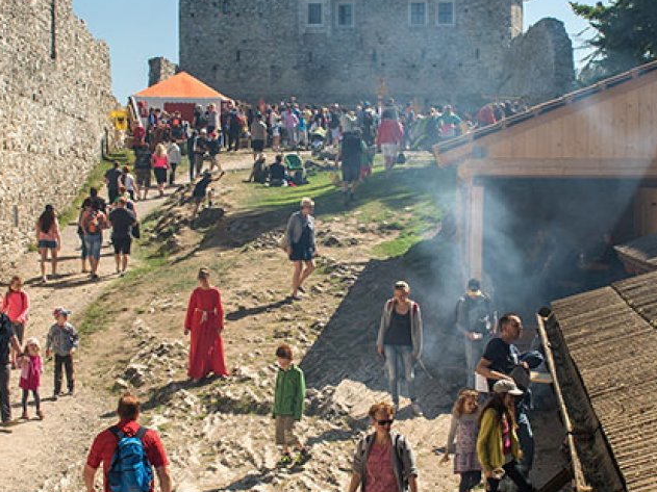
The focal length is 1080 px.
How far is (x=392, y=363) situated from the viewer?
41.5 feet

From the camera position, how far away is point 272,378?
14.6 m

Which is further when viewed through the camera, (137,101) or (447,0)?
(447,0)

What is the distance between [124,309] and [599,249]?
822 cm

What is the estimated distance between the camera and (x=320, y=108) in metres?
45.7

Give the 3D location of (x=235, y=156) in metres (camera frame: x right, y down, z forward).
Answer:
(-2.95, -2.85, 34.44)

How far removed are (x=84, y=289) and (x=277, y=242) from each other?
371 centimetres

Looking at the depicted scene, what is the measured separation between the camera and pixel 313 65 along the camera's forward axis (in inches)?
1969

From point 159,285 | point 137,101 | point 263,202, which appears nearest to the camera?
point 159,285

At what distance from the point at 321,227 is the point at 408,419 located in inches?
336

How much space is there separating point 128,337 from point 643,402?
39.3 ft

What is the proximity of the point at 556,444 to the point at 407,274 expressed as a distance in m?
6.73

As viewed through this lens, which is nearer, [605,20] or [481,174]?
[481,174]

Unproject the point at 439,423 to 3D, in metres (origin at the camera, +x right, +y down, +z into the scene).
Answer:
(1.35, 2.16, 13.00)

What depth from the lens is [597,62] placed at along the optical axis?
32068mm

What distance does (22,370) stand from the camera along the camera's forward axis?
13742 mm

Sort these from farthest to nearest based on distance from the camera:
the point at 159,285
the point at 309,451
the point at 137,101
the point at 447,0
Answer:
1. the point at 447,0
2. the point at 137,101
3. the point at 159,285
4. the point at 309,451

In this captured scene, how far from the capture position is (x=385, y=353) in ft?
41.3

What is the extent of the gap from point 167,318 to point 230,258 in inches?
119

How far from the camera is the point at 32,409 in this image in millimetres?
14304

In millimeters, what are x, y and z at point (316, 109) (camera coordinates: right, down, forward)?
(-510, -5600, 44451)

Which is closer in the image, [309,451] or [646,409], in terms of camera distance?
[646,409]

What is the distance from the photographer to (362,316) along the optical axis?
16624mm
